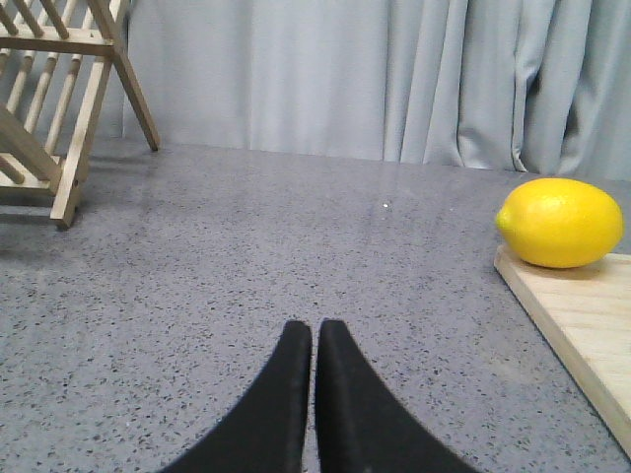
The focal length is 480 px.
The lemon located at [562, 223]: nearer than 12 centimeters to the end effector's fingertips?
no
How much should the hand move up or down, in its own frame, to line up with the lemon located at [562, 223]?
4.7 centimeters down
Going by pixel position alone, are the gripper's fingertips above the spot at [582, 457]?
yes
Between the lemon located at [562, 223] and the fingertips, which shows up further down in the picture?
the fingertips
